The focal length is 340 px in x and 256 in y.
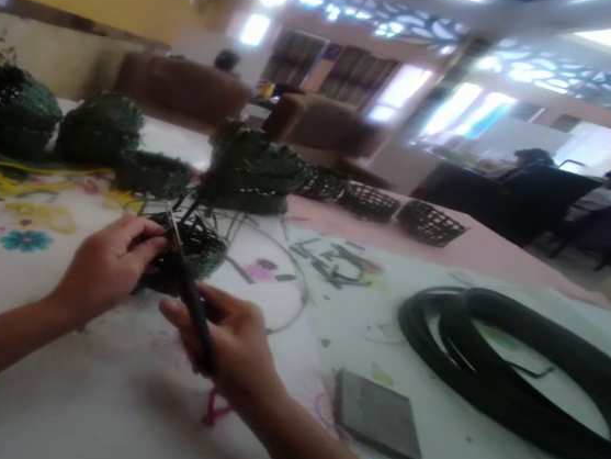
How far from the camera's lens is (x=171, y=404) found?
31.1 centimetres

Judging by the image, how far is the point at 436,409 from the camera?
18.78 inches

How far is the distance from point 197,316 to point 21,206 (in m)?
0.397

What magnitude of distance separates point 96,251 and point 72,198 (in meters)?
0.349

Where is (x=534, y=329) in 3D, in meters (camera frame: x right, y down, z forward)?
(0.349, 0.206, 0.737)

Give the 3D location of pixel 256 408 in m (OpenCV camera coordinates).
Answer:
(-0.038, 0.163, 0.262)

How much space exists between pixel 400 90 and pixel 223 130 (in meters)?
6.646

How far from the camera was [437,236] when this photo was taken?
1.034m

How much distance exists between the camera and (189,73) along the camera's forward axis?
1475 mm

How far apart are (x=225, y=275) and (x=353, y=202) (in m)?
0.633

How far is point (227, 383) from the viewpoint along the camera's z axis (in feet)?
0.852

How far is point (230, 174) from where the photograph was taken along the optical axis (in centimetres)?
62.6

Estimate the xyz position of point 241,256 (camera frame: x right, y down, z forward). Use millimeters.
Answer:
(-109, 61, 582)

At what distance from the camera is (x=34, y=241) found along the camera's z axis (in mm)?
381

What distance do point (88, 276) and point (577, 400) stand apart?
0.714m

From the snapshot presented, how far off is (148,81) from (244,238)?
4.815 feet

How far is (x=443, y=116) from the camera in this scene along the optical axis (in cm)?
682.4

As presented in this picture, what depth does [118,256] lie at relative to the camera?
0.261 meters
